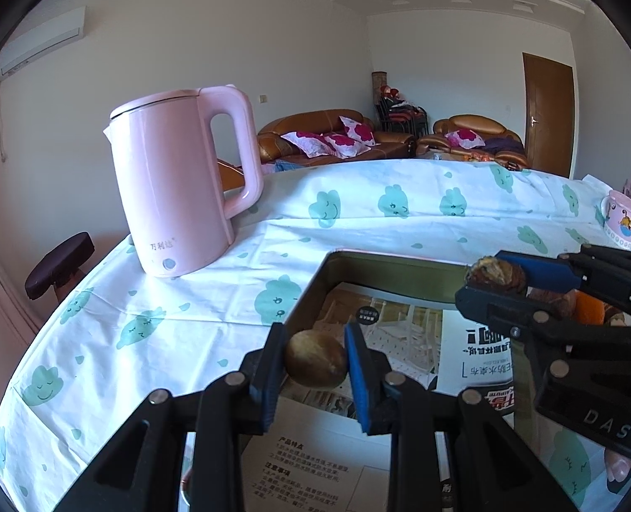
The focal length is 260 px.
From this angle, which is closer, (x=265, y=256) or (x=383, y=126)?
(x=265, y=256)

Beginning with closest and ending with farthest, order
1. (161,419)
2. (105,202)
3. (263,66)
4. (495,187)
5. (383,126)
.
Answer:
(161,419)
(495,187)
(105,202)
(263,66)
(383,126)

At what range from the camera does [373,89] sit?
367.1cm

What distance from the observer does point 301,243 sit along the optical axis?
296 mm

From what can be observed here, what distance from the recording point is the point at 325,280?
8.09 inches

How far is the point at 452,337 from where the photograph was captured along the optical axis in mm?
168

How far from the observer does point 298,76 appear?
2.518 m

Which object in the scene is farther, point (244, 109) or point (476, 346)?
point (244, 109)

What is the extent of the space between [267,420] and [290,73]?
322.5cm

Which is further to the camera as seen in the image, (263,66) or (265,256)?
(263,66)

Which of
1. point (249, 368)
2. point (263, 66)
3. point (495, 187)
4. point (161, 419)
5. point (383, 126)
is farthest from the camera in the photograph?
point (383, 126)

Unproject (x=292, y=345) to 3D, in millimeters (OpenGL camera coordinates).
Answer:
(-9, -37, -102)

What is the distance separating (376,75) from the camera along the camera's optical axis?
11.748ft

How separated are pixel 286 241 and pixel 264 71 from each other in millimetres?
2764

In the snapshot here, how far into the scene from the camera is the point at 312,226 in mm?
339

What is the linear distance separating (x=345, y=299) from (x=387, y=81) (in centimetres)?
472.4

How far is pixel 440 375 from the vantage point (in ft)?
0.474

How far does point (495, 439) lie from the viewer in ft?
0.143

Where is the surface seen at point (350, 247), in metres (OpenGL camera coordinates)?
(0.040, 0.010, -0.287)

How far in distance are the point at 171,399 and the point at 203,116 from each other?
286mm

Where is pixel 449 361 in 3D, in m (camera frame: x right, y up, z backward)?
(0.095, -0.074, -0.151)

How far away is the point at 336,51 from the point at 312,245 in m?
3.901

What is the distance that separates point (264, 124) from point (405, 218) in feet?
8.402
